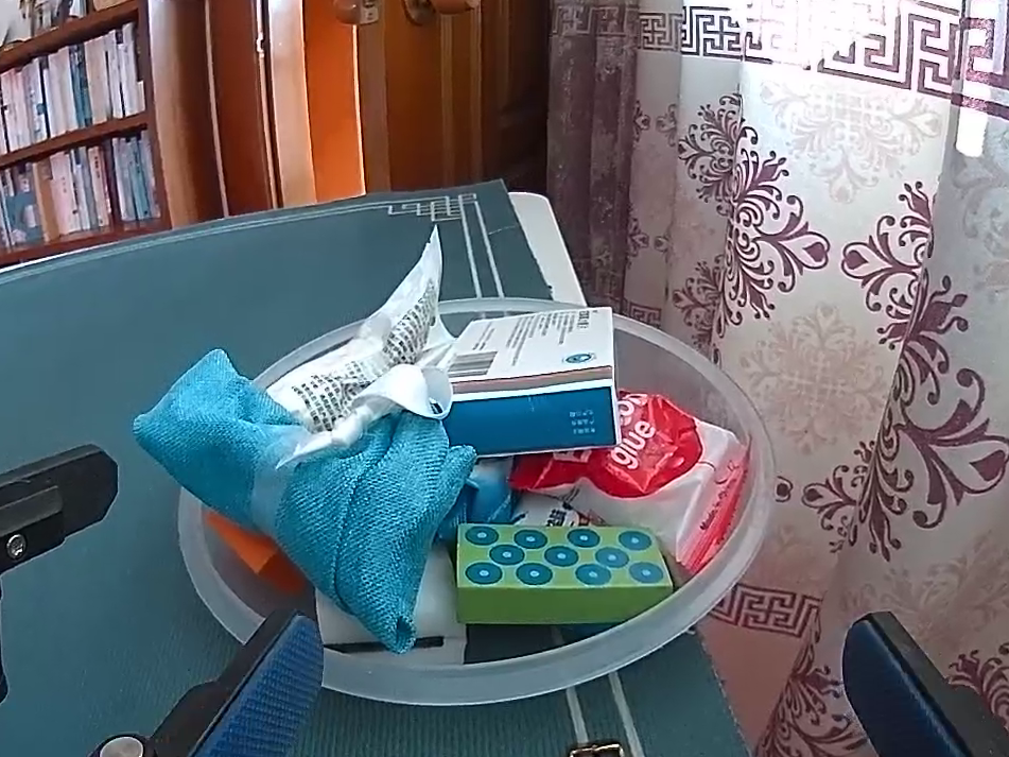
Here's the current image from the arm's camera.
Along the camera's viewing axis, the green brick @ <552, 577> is 17.4 centimetres out.
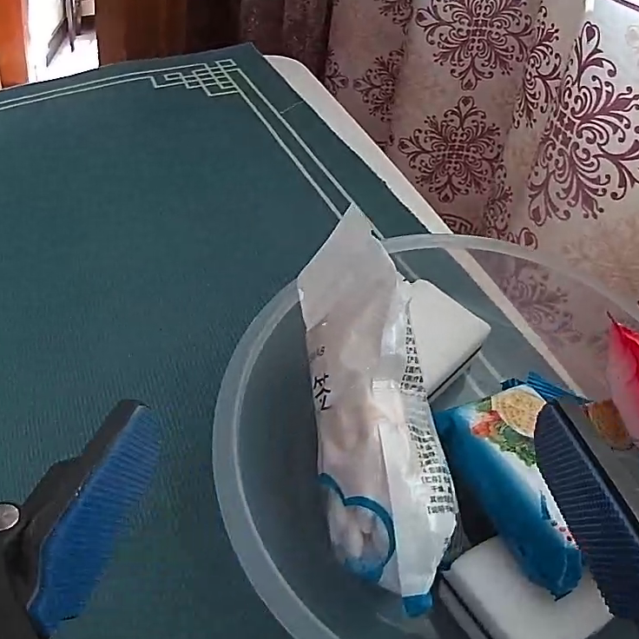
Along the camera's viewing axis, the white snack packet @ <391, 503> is 14.7 centimetres out.
